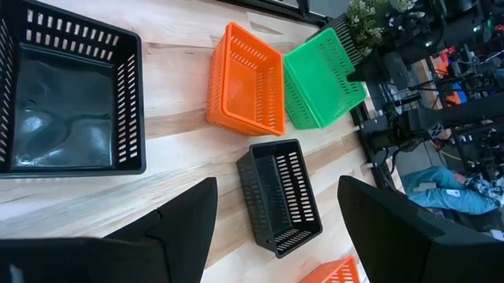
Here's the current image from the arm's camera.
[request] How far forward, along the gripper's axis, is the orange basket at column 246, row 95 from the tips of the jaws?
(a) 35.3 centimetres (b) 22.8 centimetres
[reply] a
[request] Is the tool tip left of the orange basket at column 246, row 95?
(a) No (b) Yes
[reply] a
